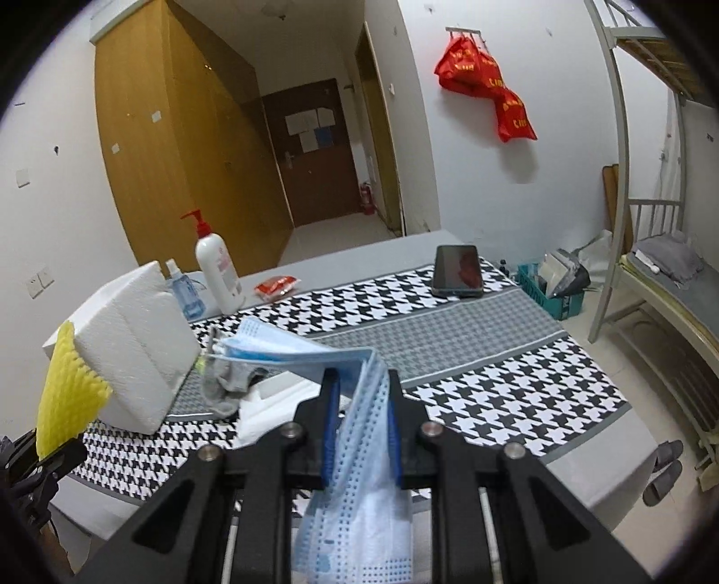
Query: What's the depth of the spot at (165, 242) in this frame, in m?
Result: 1.318 m, roughly.
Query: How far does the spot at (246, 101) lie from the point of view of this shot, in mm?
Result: Roughly 2213 mm.
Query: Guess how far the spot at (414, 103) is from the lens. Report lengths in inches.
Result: Somewhere near 43.8 in.
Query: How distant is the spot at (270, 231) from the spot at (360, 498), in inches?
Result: 113.2 in or so.
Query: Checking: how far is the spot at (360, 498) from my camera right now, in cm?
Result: Its depth is about 7.6 cm.
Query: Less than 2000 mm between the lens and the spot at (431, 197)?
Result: yes
